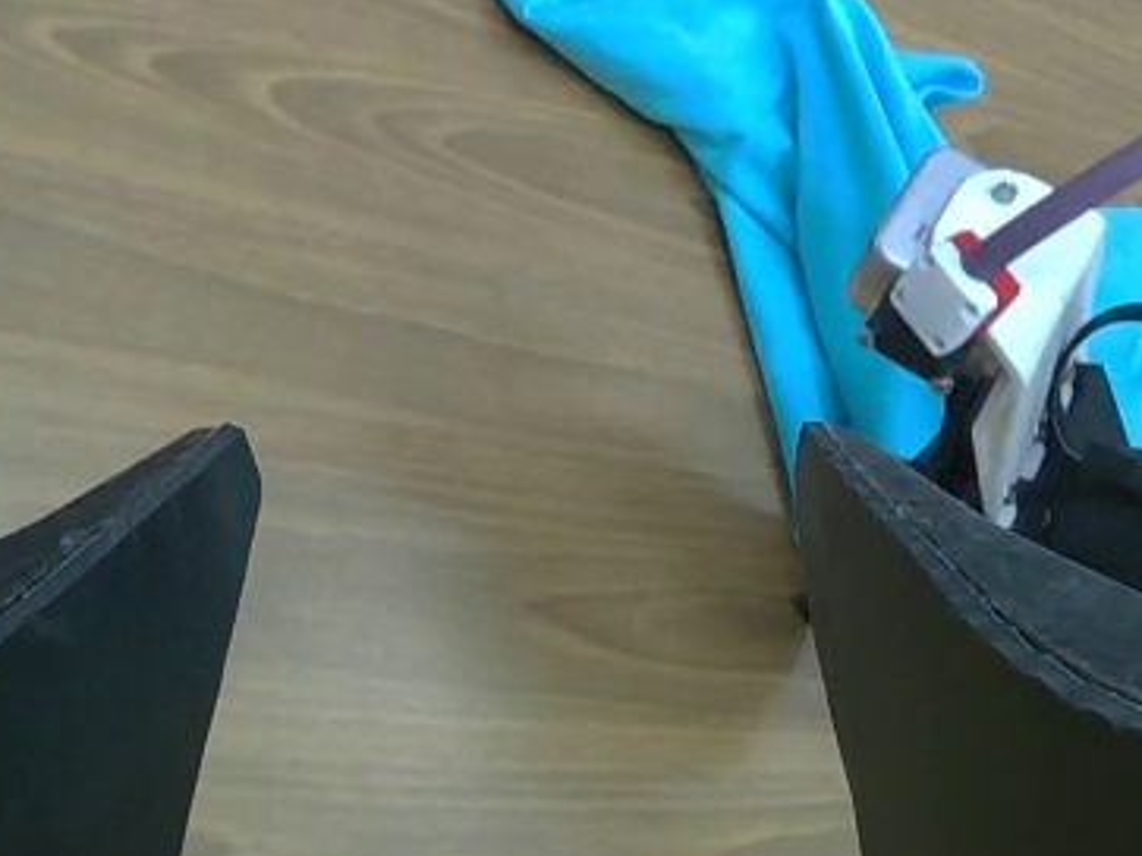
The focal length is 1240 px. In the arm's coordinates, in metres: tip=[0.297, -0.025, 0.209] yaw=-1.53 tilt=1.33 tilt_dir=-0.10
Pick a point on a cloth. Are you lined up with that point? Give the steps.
Cloth: at (762, 61)
Where the gripper would land if it went straight down: (184, 651)
Error right in the image ~ 0.167 m
Error up in the image ~ 0.204 m
Image right, in the arm's axes = (cos(yaw), sin(yaw)) = (cos(-1.53), sin(-1.53)) = (0.041, -0.999)
Image up, in the arm's axes = (-sin(yaw), cos(yaw)) = (0.999, 0.041)
Move = error right * image right + error up * image up = 0.167 * (0.041, -0.999) + 0.204 * (0.999, 0.041) = (0.211, -0.158) m
New position = tip + move = (0.297, -0.025) + (0.211, -0.158) = (0.508, -0.183) m
Distance to move = sqrt(0.211**2 + (-0.158)**2) = 0.264 m
Lined up (within 0.02 m)? 0.264 >= 0.02, so no
